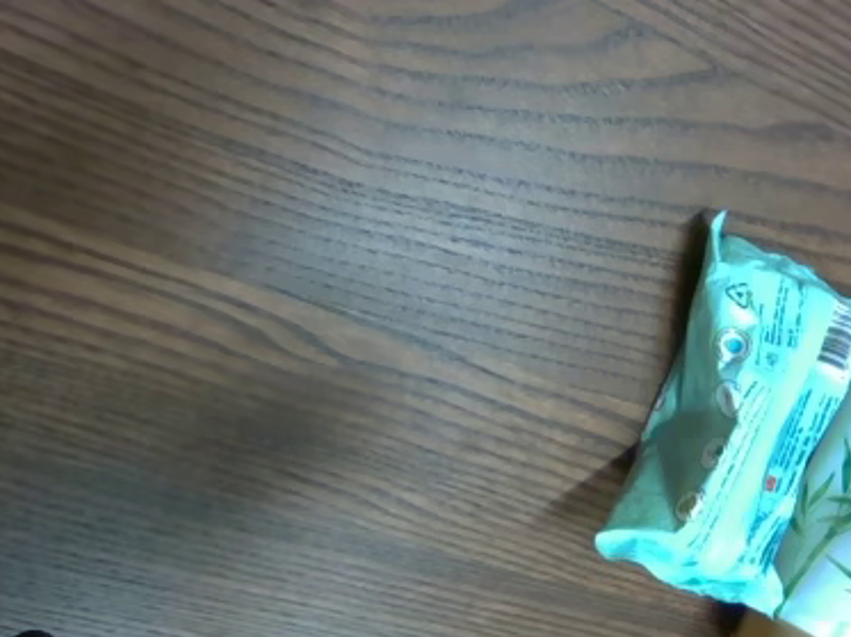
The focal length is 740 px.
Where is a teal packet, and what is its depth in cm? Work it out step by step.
Pixel: (781, 339)
Edges: (671, 582), (800, 265)
Span in pixels = √((800 − 671)² + (582 − 265)²) = 342 px
Actual span ≈ 12.0 cm
Depth = focal length × actual span ÷ span in pixels = 740 × 12.0 ÷ 342 = 26.0 cm
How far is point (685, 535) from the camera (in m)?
0.24
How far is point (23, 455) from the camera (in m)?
0.23
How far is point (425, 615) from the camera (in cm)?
27.1
